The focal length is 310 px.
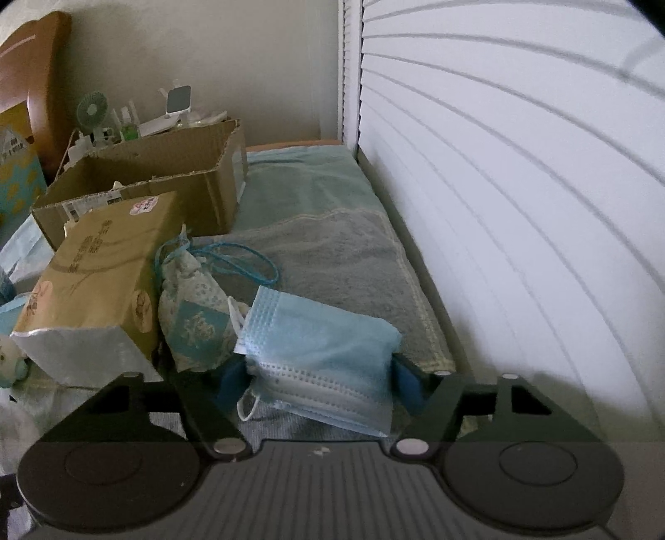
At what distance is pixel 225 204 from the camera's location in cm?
24.3

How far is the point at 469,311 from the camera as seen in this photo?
17.2 centimetres

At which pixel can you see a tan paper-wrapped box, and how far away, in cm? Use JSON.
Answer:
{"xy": [92, 283], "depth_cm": 13.4}

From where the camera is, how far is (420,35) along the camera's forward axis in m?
0.172

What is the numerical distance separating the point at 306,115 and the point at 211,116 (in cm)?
29.4

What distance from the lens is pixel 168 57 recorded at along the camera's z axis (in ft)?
2.121

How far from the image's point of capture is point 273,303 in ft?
0.417

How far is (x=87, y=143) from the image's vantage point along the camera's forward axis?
63.1 centimetres

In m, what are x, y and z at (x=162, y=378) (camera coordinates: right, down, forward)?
(-0.089, 0.052, 0.150)

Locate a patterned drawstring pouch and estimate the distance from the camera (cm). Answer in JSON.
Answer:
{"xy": [195, 320], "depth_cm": 15.3}

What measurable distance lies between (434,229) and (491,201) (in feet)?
0.256

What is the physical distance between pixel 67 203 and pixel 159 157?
138mm

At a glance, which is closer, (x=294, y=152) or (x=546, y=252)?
(x=546, y=252)

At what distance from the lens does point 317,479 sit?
4.6 centimetres

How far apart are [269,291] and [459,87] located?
6.31 inches

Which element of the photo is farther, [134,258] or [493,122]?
[134,258]

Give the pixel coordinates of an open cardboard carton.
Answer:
(141,183)

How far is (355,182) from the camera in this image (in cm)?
31.6

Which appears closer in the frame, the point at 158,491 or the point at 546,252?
the point at 158,491

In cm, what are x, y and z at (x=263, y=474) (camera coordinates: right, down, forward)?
(-1.0, 3.4, 4.7)
